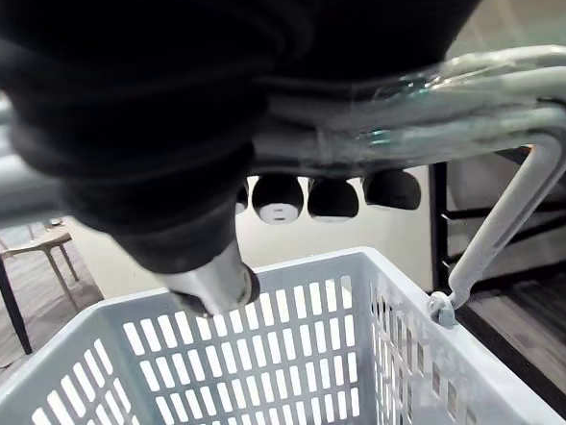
Where along the depth axis is the metal handles at pixel <455, 112>, counting from the camera in centimeters? Tell me briefly.
Answer:
Depth: 6.6 cm.
Tell me the distance from the camera to the point at <19, 201>. Measure in centimeters. Tell me briefly.
Answer:
5.4 cm or so.
More than 5 cm between the camera and the point at <537, 421>? Yes or no?
Answer:
Yes.
What's the spatial distance between the point at <19, 201> and the metal handles at pixel <455, 112> in centimeters? Tell me briefly.
Answer:
Around 9.2 cm.
I need the actual distance from the point at <537, 421> to the point at <278, 408>, not the on-screen one. Measure in centimeters. Tell me briefly.
Answer:
That's roughly 24.7 cm.
